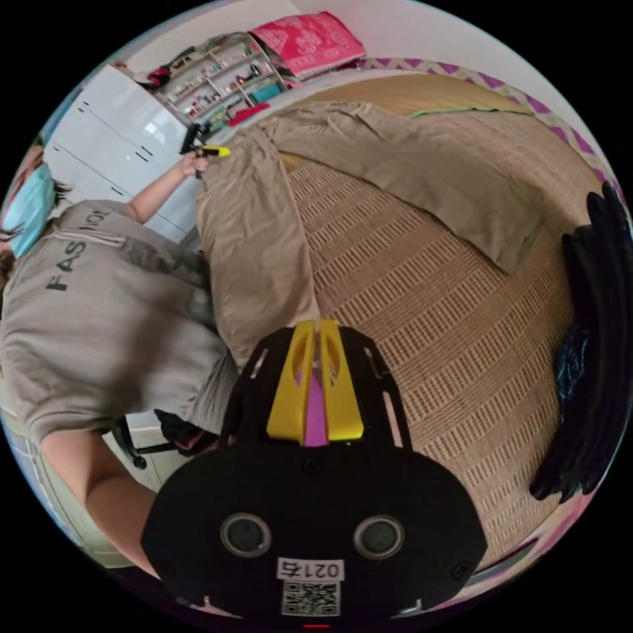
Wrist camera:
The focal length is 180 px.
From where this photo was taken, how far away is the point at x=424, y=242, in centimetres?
25 cm
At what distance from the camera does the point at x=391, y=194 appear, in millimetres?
294 mm
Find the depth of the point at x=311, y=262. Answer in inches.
13 in
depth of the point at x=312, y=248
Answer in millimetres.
332 mm
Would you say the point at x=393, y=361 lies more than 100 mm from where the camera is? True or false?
true
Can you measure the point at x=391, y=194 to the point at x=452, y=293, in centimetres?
22 cm
